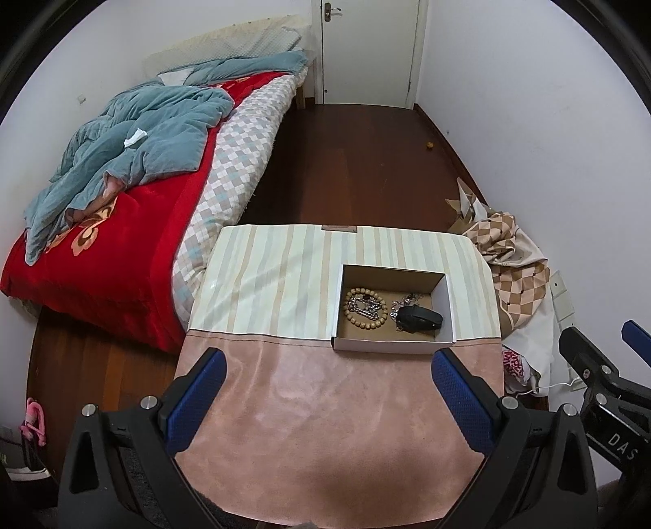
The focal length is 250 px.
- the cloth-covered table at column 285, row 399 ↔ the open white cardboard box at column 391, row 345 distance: 17.6 centimeters
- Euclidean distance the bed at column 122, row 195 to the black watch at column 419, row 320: 82.8 centimeters
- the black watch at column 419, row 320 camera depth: 35.8 centimeters
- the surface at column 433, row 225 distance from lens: 111.9 centimeters
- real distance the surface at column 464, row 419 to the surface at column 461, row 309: 38.9 centimeters
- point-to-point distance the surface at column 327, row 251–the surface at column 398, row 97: 217.3 centimeters
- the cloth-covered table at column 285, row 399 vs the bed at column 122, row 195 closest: the cloth-covered table
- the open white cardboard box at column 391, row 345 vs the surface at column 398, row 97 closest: the open white cardboard box at column 391, row 345
